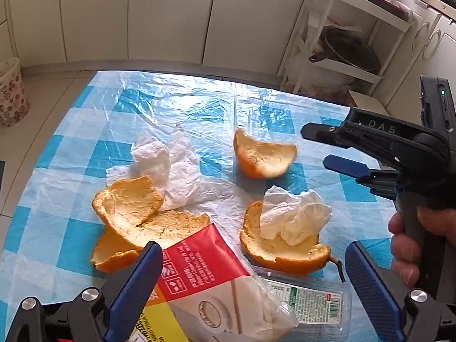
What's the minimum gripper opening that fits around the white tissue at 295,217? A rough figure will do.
3 inches
